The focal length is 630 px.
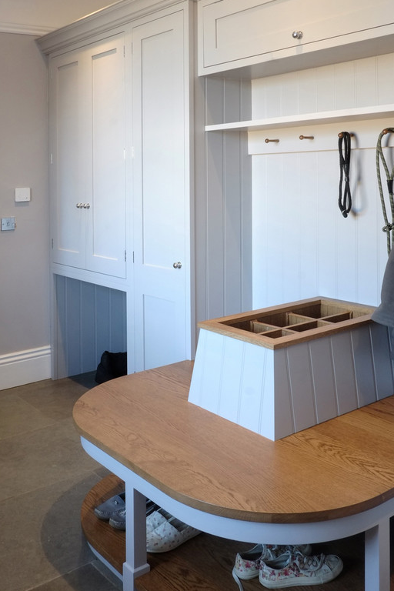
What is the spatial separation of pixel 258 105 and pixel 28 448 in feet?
6.44

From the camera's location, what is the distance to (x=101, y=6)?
3.96m

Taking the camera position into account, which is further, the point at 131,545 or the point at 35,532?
the point at 35,532

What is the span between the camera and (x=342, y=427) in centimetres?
200

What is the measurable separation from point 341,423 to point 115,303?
2.49m

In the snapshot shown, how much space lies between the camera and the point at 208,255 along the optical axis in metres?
2.93

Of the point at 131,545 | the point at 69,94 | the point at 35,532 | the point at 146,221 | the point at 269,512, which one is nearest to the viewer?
the point at 269,512

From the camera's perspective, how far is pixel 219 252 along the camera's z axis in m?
2.97

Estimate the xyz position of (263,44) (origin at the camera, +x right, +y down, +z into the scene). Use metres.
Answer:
(0.26, -0.97, 2.46)

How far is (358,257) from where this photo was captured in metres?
2.55

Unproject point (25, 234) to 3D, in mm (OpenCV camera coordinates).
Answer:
(-1070, -380, 3963)

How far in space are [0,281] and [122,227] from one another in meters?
1.03

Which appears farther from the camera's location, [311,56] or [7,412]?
[7,412]

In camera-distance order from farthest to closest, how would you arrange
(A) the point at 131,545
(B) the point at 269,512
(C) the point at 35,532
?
(C) the point at 35,532, (A) the point at 131,545, (B) the point at 269,512

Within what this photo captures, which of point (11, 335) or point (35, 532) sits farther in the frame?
point (11, 335)

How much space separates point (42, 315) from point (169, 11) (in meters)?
2.07

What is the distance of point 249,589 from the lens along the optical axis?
1864 millimetres

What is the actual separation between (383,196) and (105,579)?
5.51ft

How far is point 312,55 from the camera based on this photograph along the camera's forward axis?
2.37 m

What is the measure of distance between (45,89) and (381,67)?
2.28 metres

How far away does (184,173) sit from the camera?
2.87 m

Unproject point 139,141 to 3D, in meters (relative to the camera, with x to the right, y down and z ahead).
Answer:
(-0.28, -0.75, 3.13)

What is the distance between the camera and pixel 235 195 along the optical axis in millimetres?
2964
